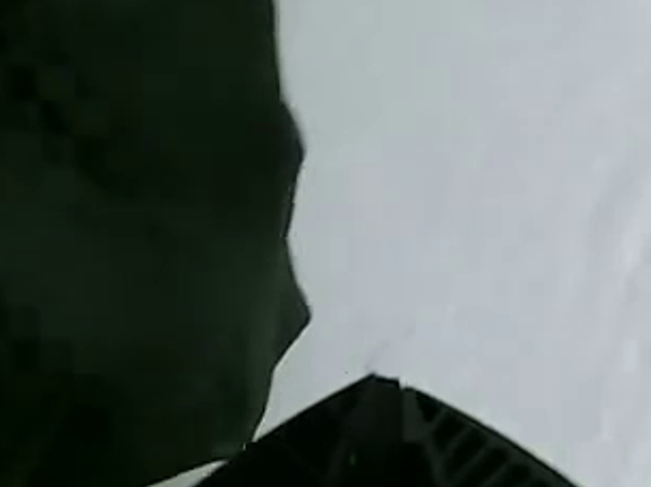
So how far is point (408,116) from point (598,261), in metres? roughly 0.049 metres
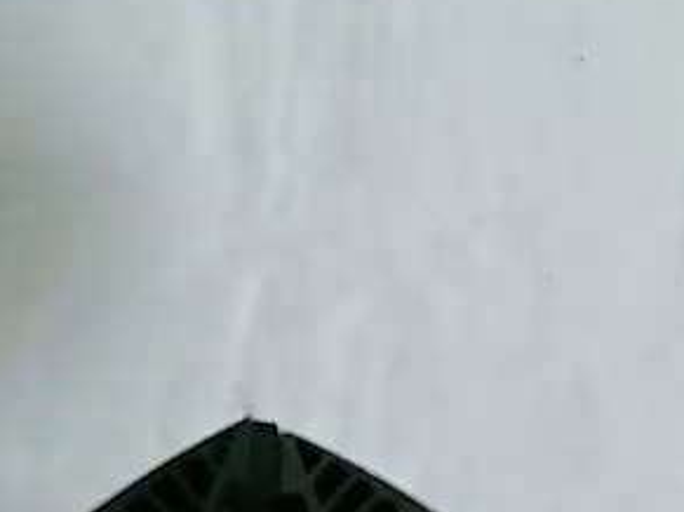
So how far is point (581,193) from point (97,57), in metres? roughly 0.091 metres
